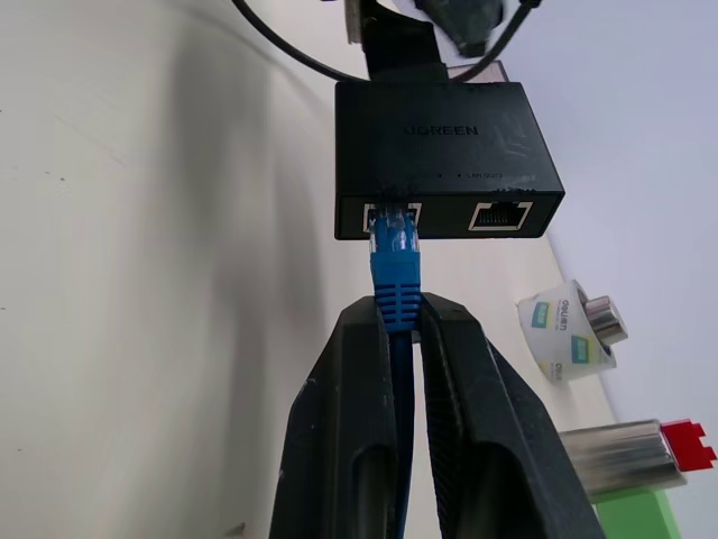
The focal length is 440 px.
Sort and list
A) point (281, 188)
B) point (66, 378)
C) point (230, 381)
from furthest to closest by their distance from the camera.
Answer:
point (281, 188) → point (230, 381) → point (66, 378)

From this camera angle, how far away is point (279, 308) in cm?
16.7

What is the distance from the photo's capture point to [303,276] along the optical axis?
0.186 m

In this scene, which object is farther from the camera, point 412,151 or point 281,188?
point 281,188

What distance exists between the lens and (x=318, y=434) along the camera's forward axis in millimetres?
63

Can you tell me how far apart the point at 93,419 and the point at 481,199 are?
10.7 centimetres

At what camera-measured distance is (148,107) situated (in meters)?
0.160

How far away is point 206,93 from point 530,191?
145 mm

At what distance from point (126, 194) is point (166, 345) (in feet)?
0.162

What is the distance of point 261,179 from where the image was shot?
0.639 ft

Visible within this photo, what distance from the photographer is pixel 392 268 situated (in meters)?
0.096

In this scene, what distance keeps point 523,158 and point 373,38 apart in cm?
8.1

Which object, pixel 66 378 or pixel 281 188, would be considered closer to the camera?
pixel 66 378

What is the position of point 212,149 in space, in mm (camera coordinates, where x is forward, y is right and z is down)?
(178, -57, -48)

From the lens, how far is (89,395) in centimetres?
10.3

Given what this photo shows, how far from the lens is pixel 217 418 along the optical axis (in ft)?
0.410

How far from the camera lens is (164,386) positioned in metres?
0.118

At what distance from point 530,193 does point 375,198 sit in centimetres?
3.9

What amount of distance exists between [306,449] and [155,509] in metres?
0.065

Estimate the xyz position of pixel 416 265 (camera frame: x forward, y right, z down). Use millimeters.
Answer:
(97, 14, -1)

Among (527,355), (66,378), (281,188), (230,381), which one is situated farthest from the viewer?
(527,355)

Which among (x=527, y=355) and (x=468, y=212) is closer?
(x=468, y=212)

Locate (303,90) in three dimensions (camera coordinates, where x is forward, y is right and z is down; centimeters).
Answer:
(26.2, -2.9, -10.7)
